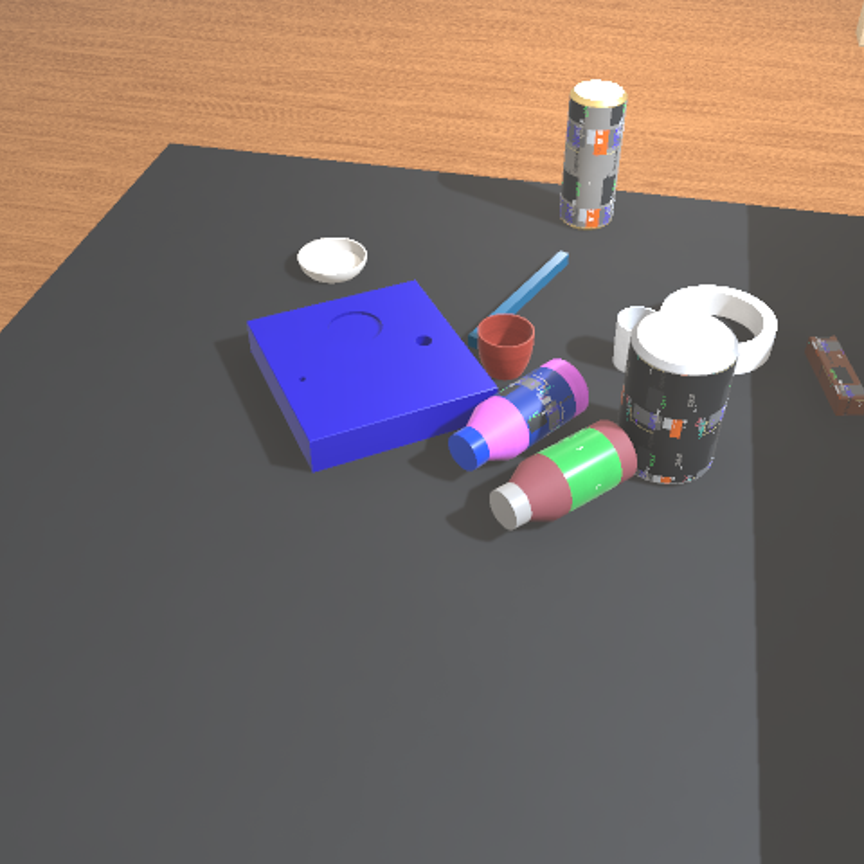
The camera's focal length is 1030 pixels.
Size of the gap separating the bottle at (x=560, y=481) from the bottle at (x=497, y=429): 1.9 centimetres
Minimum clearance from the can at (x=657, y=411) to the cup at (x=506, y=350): 9.5 centimetres
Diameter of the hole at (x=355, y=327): 4.5 centimetres
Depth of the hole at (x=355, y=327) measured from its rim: 0.3 centimetres
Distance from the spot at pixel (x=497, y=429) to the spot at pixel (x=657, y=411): 11.4 centimetres
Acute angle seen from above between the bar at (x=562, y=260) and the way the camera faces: 34 degrees
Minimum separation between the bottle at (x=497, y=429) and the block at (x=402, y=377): 0.5 centimetres
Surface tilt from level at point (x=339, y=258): 2 degrees
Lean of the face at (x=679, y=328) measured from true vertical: 90 degrees
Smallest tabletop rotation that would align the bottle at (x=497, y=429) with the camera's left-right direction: 43 degrees
